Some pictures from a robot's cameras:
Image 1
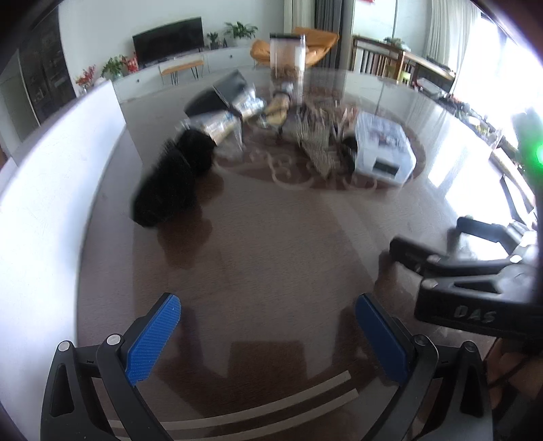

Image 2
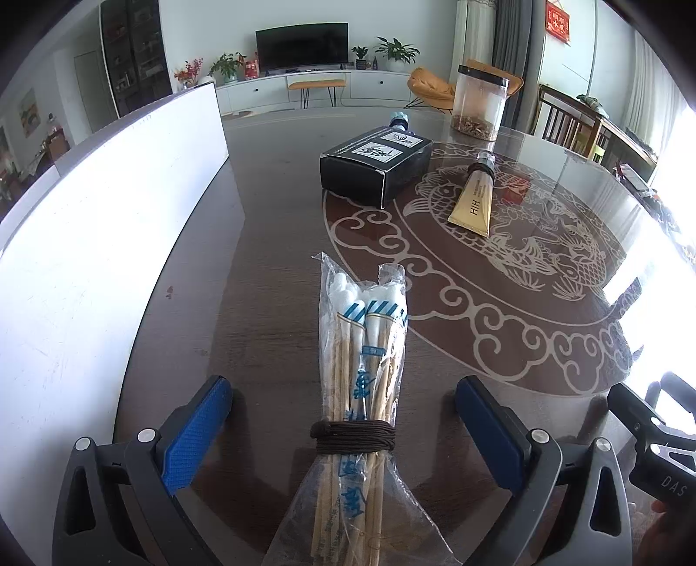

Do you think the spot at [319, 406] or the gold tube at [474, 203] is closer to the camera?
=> The spot at [319, 406] sits closer.
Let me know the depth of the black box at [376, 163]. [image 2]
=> Around 17.5 cm.
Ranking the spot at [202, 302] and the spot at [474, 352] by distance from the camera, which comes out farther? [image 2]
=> The spot at [202, 302].
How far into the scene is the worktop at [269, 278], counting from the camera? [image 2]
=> Close to 15.6 cm.
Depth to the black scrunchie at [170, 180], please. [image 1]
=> It's 13.4 cm away.
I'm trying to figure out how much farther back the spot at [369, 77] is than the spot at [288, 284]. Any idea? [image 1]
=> My estimate is 36.7 cm.
